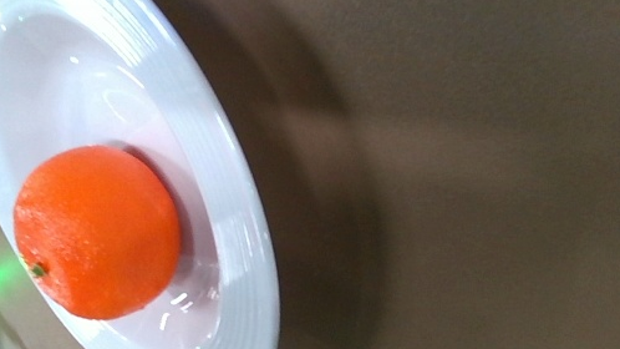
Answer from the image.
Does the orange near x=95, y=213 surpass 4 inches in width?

No.

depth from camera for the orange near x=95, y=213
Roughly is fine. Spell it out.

Seven inches.

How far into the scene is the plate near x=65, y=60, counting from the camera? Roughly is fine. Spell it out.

Eight inches.

